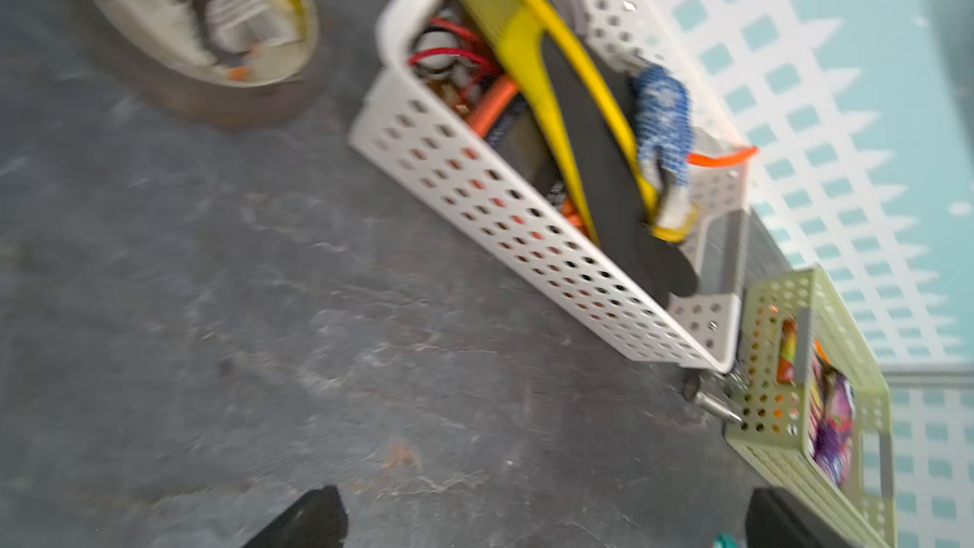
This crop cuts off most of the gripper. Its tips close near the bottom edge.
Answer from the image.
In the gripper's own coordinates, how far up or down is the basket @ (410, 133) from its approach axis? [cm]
The TCP, moving up or down in the gripper's frame to center on the basket @ (410, 133), needs to go 5.2cm up.
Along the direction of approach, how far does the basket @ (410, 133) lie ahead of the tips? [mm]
Along the gripper's pointing direction, the basket @ (410, 133) lies ahead of the fingertips by 150mm.
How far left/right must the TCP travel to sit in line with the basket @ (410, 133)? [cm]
The left/right gap between the gripper fingers and the basket @ (410, 133) measures 6.1cm to the left.
